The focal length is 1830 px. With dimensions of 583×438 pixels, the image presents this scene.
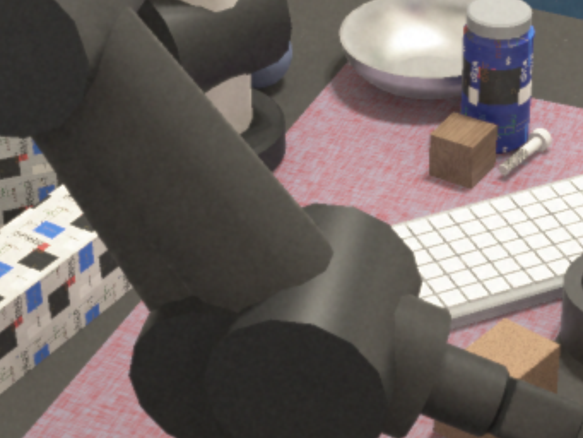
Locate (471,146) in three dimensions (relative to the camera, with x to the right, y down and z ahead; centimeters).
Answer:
(15.0, -6.1, 153.0)

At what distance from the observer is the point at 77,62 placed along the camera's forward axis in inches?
38.63

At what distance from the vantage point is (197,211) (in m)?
1.036

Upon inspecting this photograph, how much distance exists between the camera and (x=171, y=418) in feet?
3.652

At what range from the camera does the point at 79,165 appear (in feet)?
3.423

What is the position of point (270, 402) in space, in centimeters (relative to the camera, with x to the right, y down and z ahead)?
(-1.2, 10.6, 106.7)

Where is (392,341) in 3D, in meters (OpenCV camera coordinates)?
(0.059, 0.071, 1.067)

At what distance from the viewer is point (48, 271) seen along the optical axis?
1351mm

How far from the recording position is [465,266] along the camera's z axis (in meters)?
1.439

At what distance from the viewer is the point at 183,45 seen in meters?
1.468

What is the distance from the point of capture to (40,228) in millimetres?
1396

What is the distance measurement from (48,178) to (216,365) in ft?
1.615

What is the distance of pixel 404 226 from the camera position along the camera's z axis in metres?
1.480
